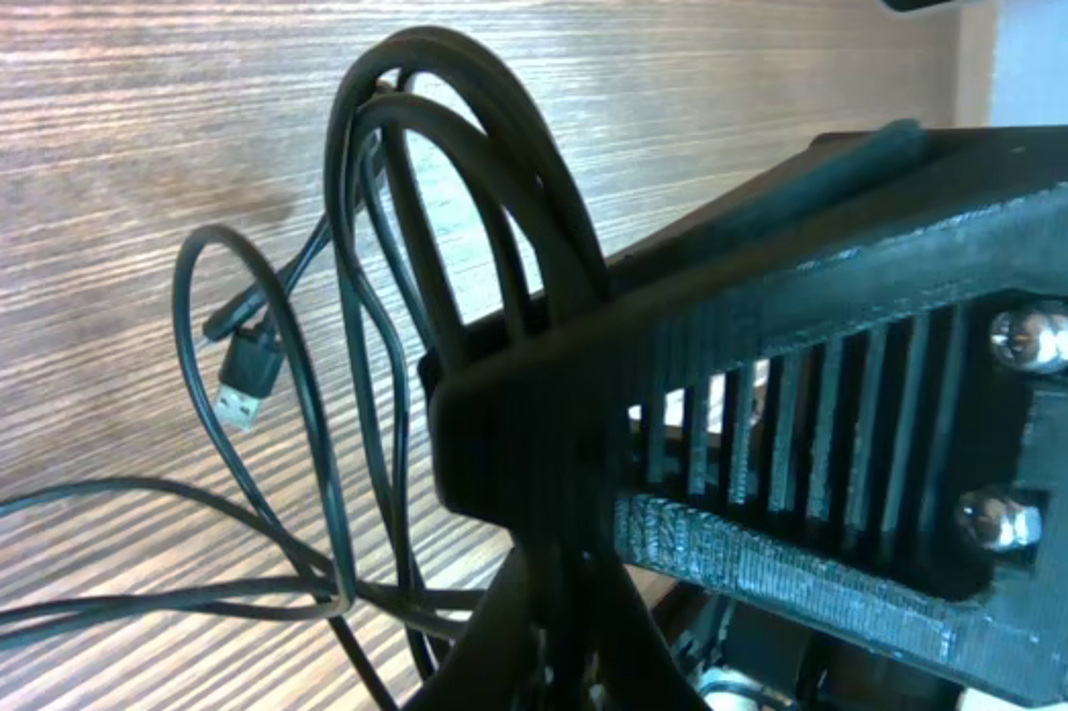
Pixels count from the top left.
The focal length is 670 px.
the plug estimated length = 3 cm
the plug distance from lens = 20 cm
